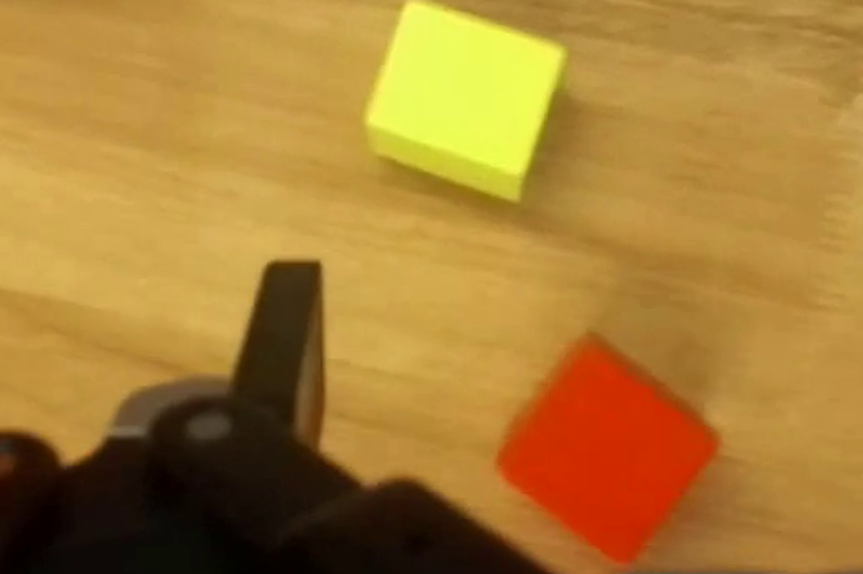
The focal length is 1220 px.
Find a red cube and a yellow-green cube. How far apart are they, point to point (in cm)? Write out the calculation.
Red cube: pixel (610, 448), depth ≈ 24.1 cm
Yellow-green cube: pixel (469, 77), depth ≈ 24.6 cm
Offset in the image plane ≈ 7.8 cm
Depth offset = 24.6 − 24.1 = 0.5 cm
Distance = √(offset in the image plane² + depth offset²) = √(7.8² + 0.5²) = 7.8 cm
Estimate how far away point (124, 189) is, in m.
0.283
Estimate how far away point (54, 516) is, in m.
0.105
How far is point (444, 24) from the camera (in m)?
0.247
